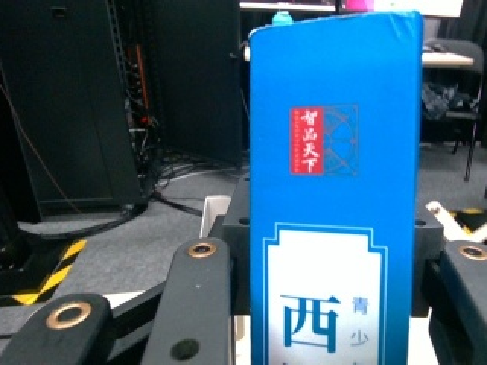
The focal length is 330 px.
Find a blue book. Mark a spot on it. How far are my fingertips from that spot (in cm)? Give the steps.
Where the fingertips would meet: at (318, 201), depth ~ 11.2 cm
Blue book: at (337, 64), depth ~ 6.4 cm
Ahead = object depth - fingertip depth = 6.4 - 11.2 = -4.8 cm
Right of the fingertips ~ -0.1 cm
Down from the fingertips ~ -3.0 cm
Distance = sqrt(ahead**2 + right**2 + down**2) = sqrt((-4.8)**2 + (-0.1)**2 + (-3.0)**2) = 5.7 cm
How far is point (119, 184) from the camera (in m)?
1.477
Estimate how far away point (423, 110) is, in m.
1.888
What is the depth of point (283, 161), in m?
0.070
